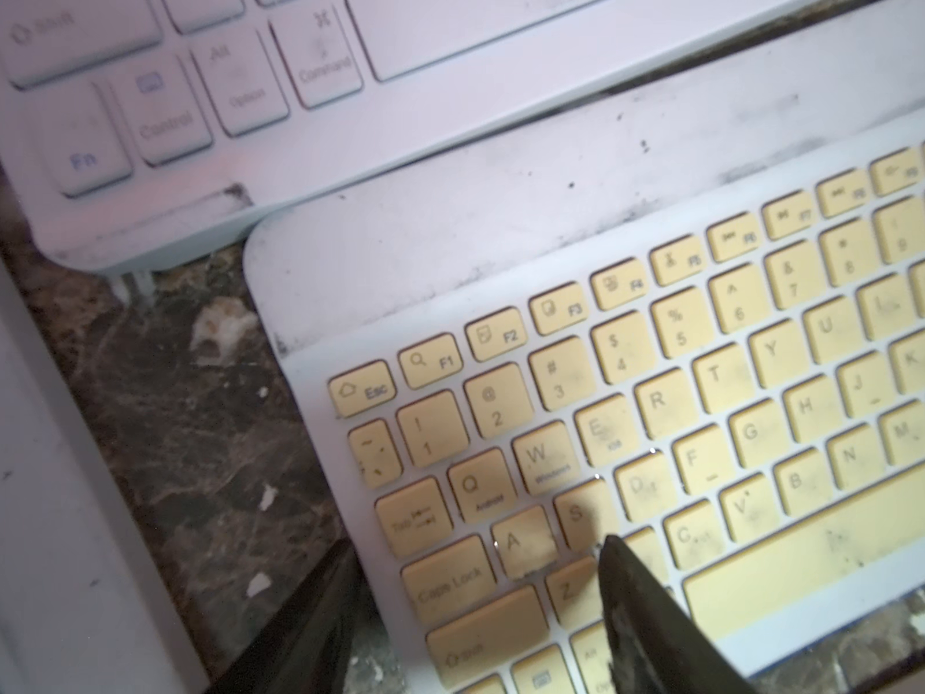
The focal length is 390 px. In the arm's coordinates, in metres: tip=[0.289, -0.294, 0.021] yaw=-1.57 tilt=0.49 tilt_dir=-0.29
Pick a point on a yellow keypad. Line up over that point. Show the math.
Yellow keypad: at (495, 391)
Going straight down, the gripper lands at: (478, 557)
Error right in the picture ≈ 0.003 m
Error up in the picture ≈ 0.039 m
Picture right, in the arm's axes = (cos(yaw), sin(yaw)) = (cos(-1.57), sin(-1.57)) = (0.001, -1.000)
Picture up, in the arm's axes = (-sin(yaw), cos(yaw)) = (1.000, 0.001)
Move = error right * picture right + error up * picture up = 0.003 * (0.001, -1.000) + 0.039 * (1.000, 0.001) = (0.039, -0.003) m
New position = tip + move = (0.289, -0.294) + (0.039, -0.003) = (0.328, -0.297) m
Length of the move = sqrt(0.039^2 + (-0.003)^2) = 0.039 m
Lined up already (within 0.02 m)? 0.039 >= 0.02, so no
